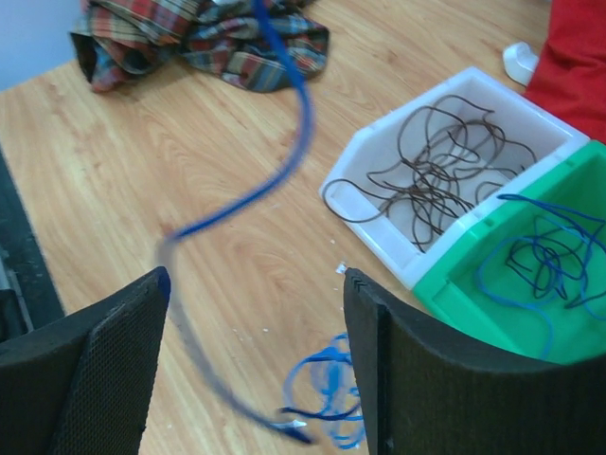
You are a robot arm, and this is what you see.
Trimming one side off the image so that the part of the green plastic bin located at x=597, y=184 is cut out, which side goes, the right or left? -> Right
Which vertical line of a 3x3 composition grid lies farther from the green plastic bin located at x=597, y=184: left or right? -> Left
